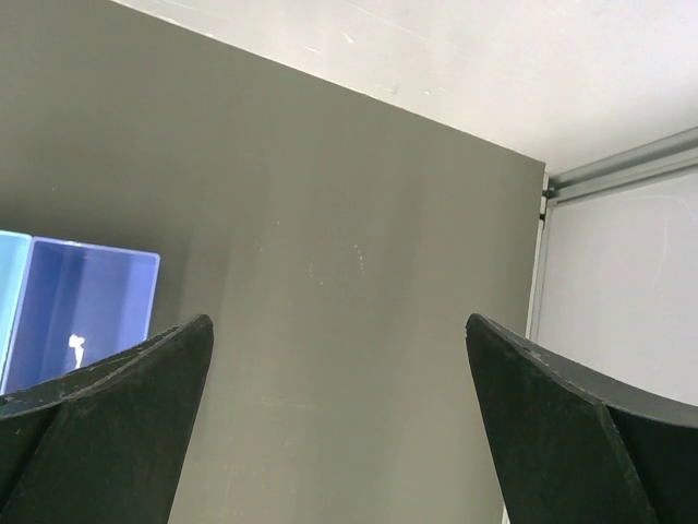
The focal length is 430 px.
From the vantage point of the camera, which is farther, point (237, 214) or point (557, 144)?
point (557, 144)

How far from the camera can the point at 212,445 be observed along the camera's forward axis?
0.354 m

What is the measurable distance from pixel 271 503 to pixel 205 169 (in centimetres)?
29.4

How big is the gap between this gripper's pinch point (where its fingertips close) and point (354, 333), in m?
0.258

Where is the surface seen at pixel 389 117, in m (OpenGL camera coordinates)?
(0.041, 0.150, -0.431)

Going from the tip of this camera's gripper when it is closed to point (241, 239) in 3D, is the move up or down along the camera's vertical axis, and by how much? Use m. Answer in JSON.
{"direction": "up", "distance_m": 0.043}

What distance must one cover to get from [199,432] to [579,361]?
39.7 cm

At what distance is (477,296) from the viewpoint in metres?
0.453

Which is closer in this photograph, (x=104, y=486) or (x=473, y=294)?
(x=104, y=486)

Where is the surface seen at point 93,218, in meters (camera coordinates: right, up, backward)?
(-0.203, 0.037, -0.336)

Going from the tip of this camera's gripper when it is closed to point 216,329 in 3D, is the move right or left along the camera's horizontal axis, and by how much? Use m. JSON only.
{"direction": "left", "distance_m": 0.108}

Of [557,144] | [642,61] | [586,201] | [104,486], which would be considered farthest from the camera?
[586,201]

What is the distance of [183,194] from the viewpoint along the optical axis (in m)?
0.360

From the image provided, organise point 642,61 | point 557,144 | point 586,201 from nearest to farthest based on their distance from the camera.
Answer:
point 642,61
point 557,144
point 586,201

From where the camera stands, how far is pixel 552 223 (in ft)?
1.761

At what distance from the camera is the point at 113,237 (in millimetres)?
340

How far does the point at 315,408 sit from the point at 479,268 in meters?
0.223

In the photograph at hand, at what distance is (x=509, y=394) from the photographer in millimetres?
111

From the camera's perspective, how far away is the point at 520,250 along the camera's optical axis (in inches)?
18.76

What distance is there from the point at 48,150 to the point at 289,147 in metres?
0.191

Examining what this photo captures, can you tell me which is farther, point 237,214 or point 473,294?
point 473,294

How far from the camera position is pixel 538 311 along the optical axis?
1.719ft

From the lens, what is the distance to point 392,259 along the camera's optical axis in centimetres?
42.2

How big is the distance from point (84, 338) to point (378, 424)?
26.3 cm

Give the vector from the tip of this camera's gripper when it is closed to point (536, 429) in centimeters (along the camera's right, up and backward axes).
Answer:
(4.6, -1.7, 5.3)

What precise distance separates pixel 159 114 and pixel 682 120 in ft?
1.494

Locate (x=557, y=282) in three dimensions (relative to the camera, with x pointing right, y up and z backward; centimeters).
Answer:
(25.4, -2.0, -51.7)
